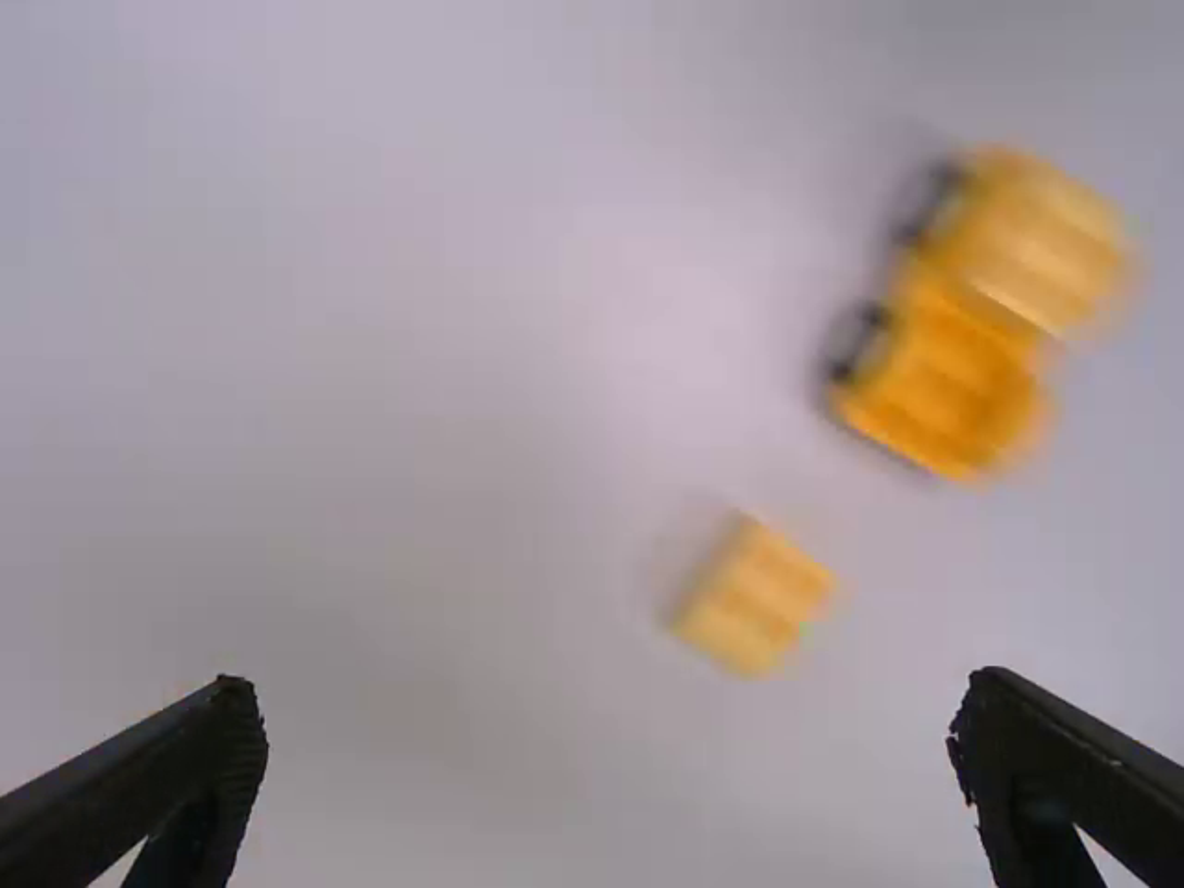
How wide is the block at (755, 596), for grasping purposes (inches)? Just the number.
1.6
Tell me how far into the scene the block at (755, 596) sits, measured from the camera. Use inches. Just the number.
9.0
